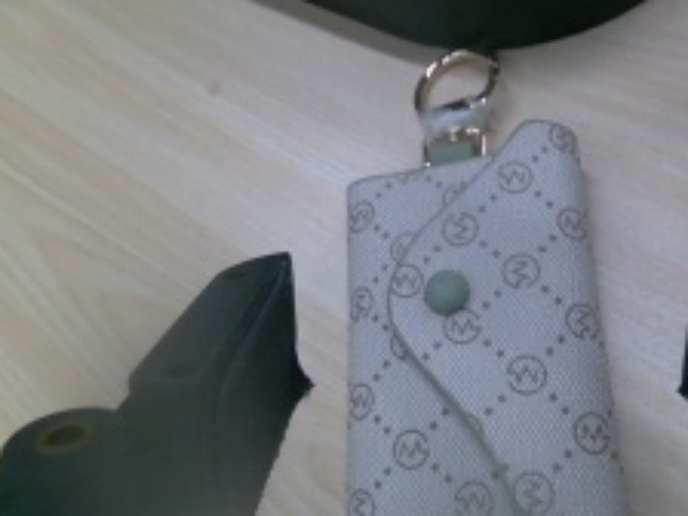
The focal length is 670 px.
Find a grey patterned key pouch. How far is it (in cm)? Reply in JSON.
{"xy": [483, 471], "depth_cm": 14.5}
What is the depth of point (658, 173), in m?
0.180
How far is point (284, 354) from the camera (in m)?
0.092
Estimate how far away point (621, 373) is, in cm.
16.5
